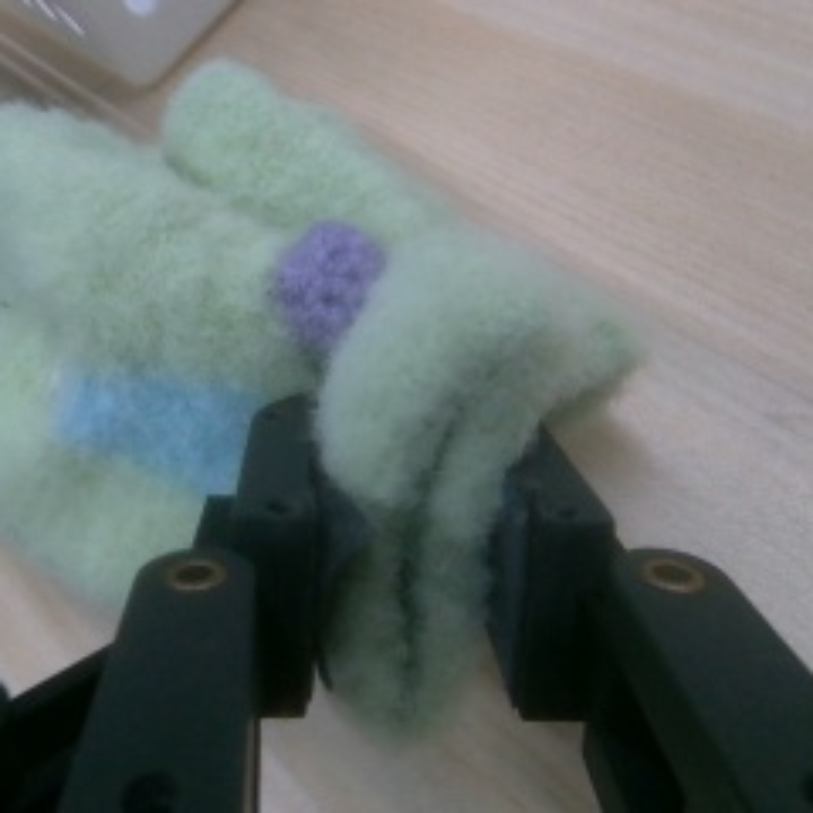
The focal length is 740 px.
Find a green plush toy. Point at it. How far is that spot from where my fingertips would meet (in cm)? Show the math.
Where the fingertips would meet: at (378, 449), depth ≈ 11.2 cm
Green plush toy: at (225, 269), depth ≈ 9.5 cm
Ahead = object depth − fingertip depth = 9.5 − 11.2 = -1.7 cm
Right of the fingertips ≈ -2.1 cm
Down from the fingertips ≈ -2.4 cm
Distance = √(ahead² + right² + down²) = √((-1.7)² + (-2.1)² + (-2.4)²) = 3.6 cm
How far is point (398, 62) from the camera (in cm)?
16.8
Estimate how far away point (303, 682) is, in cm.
7.6
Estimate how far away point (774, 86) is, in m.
0.13
